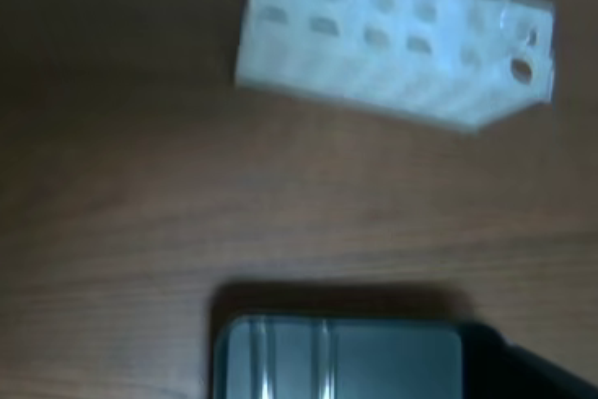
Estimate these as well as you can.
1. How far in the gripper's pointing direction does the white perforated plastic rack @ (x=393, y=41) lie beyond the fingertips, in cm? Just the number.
23.8
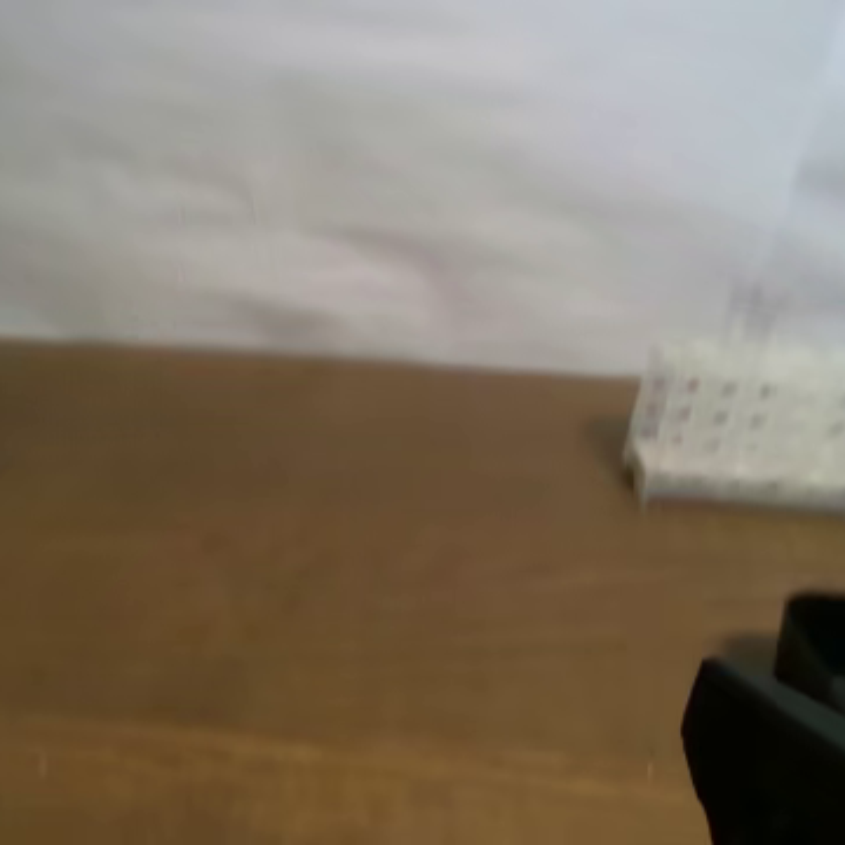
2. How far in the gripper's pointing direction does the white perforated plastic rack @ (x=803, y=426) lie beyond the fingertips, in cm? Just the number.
33.1
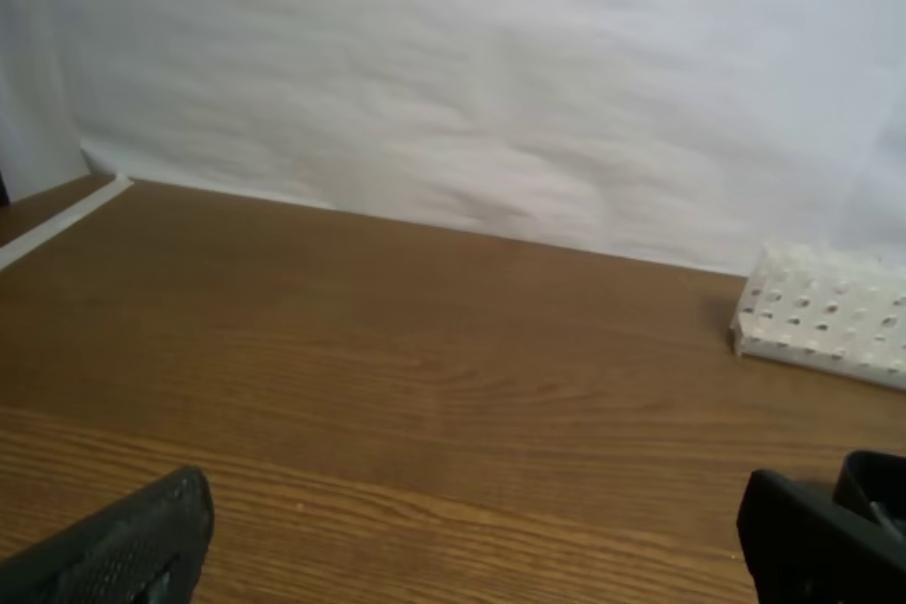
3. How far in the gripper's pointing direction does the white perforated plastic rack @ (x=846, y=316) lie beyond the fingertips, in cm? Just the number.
31.7
